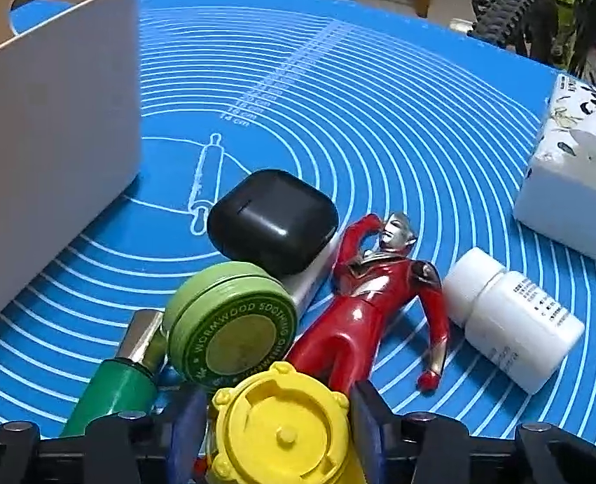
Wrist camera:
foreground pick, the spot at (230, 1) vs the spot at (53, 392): the spot at (53, 392)
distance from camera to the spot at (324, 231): 212 mm
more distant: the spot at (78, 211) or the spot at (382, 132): the spot at (382, 132)
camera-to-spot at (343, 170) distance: 308 mm
